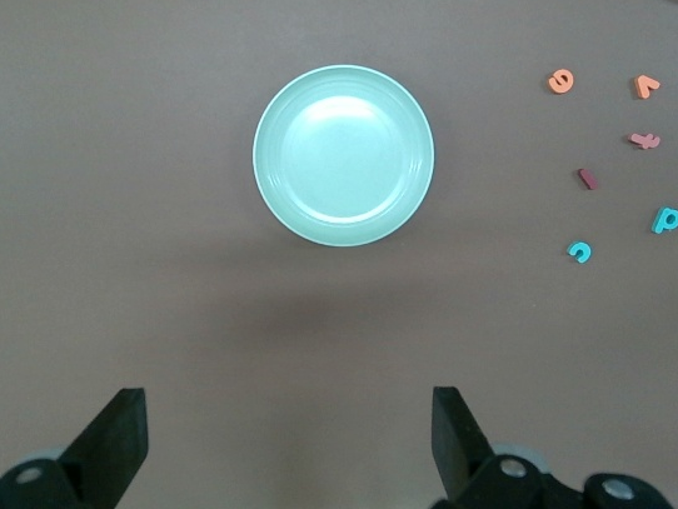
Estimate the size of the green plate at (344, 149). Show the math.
True span: about 19.6 cm
Edge pixels: (343, 65), (343, 245)
Span in pixels = 245 - 65 = 180 px
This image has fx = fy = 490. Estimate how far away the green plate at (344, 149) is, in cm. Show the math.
Depth = focal length * true span / span in pixels = 490 * 19.6 / 180 = 53.4 cm
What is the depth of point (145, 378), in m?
0.591
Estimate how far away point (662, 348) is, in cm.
59.3
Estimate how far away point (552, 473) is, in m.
0.617
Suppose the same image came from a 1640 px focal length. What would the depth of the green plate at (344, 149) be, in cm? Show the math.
Depth = focal length * true span / span in pixels = 1640 * 19.6 / 180 = 178.6 cm
